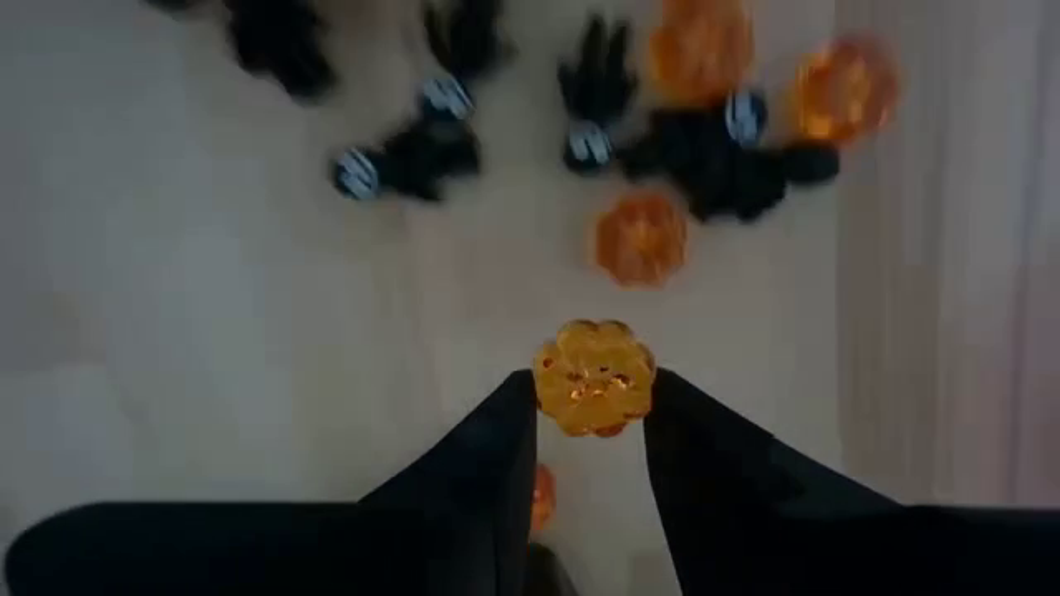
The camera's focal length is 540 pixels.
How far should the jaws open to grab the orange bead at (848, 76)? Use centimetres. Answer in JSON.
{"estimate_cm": 2.5}
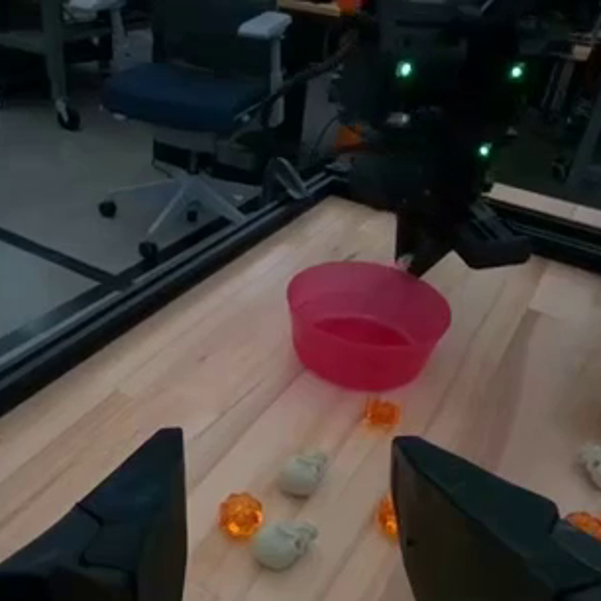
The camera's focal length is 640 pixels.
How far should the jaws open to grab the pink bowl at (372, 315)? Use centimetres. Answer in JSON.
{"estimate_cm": 11.1}
